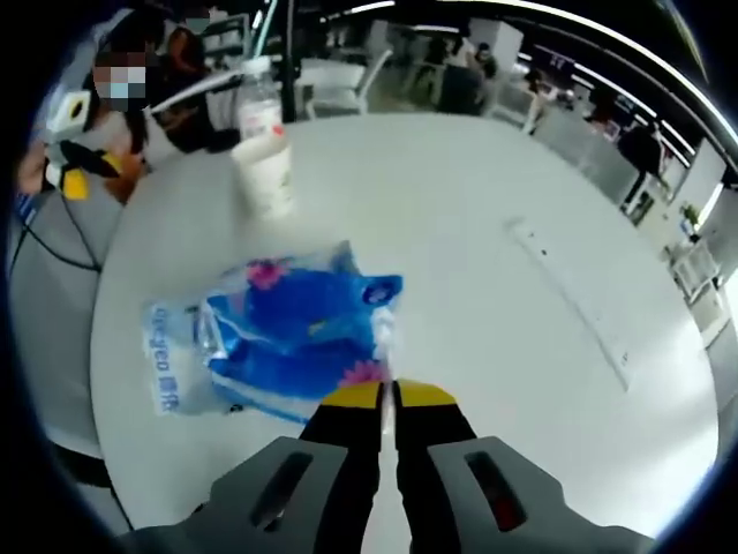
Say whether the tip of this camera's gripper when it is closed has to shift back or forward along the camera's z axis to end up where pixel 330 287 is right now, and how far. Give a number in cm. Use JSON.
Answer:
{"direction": "forward", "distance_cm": 3.1}

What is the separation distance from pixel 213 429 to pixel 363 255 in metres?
0.205

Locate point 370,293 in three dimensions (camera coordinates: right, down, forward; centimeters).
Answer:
(-0.6, 1.4, 15.6)

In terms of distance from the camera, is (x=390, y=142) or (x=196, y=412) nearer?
(x=196, y=412)

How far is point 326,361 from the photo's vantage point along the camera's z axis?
0.143 meters

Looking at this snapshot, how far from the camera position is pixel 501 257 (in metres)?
0.254

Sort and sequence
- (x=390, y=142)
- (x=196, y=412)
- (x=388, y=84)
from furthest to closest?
1. (x=388, y=84)
2. (x=390, y=142)
3. (x=196, y=412)

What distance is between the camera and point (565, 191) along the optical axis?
42.2 centimetres

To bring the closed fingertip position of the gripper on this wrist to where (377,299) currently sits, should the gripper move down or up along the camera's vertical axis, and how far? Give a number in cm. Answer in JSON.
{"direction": "up", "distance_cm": 3.8}

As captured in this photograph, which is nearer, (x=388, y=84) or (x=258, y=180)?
(x=258, y=180)

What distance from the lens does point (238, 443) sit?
0.119 m

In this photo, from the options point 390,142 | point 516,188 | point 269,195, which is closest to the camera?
point 269,195

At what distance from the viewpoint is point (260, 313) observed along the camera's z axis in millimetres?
149

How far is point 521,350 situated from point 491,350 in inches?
1.32

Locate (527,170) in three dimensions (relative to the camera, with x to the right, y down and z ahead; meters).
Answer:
(0.326, -0.224, 0.440)

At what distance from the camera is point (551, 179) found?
44.4cm

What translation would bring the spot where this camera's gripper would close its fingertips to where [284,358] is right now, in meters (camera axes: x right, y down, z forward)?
(-0.072, 0.000, 0.012)

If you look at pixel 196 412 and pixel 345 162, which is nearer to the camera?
pixel 196 412

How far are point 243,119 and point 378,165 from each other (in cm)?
20.9

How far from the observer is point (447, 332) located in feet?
0.634

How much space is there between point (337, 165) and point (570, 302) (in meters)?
0.367

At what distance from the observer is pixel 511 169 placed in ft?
1.388

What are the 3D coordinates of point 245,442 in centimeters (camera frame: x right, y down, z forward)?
(-9.5, 12.0, 12.1)

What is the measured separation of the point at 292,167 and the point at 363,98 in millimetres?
1190

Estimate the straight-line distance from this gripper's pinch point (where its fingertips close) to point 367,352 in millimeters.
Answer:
28

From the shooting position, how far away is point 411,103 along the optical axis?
9.865 feet

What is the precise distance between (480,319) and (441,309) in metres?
0.038
